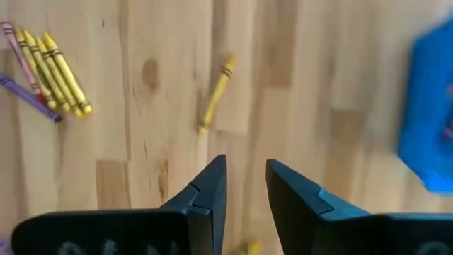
The short yellow wax crayon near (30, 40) lands on which side, right or left, if the image is flipped side-to-side?
Right
Suppose the image is mirrored so that its left and right trade places. Is the short yellow wax crayon then on the right or left side?
Right
